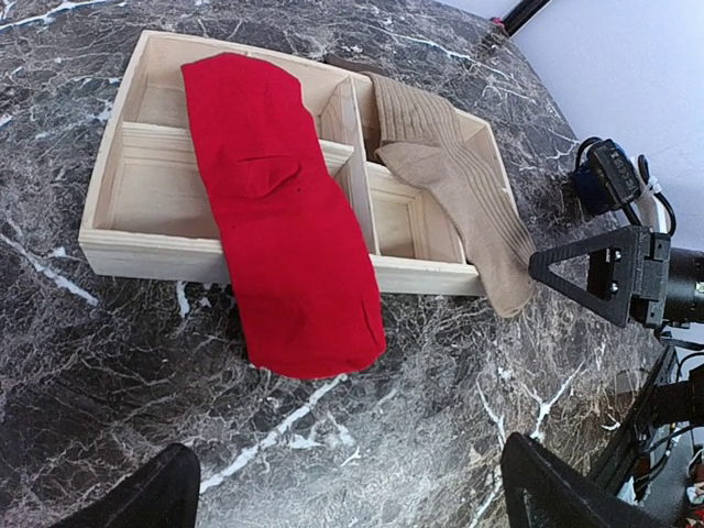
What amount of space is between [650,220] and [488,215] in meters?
0.130

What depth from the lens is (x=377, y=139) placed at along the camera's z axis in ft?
1.016

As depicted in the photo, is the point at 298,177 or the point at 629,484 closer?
the point at 298,177

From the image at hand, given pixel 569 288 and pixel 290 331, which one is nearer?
pixel 290 331

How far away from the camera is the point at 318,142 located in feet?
0.721

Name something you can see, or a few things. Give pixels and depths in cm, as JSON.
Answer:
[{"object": "marble tabletop", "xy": [99, 363], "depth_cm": 17.8}, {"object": "wooden divided tray", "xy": [143, 251], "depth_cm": 16.8}]

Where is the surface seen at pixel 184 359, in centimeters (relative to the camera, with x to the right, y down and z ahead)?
(-9.2, 5.4, 20.2)

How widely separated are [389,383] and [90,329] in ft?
0.644

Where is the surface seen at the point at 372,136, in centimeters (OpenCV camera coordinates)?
(2.5, -10.9, 30.7)

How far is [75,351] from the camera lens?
0.570 ft

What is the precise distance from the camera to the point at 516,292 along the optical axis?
10.26 inches

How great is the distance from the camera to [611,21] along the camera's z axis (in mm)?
499

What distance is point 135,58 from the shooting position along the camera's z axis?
0.620 ft

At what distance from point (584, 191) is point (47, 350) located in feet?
2.074

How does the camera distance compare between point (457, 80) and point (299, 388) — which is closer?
point (299, 388)

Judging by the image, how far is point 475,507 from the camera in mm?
247

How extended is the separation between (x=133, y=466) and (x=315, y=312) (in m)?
0.137

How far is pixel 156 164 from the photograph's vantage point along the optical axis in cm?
22.5
